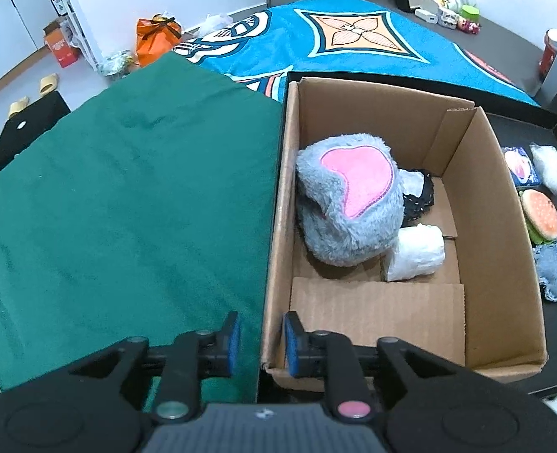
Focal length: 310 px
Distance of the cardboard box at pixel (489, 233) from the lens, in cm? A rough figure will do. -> around 18 cm
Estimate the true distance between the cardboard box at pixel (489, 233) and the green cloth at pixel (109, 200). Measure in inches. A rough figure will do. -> around 14 in
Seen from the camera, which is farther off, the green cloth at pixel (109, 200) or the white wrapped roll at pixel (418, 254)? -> the green cloth
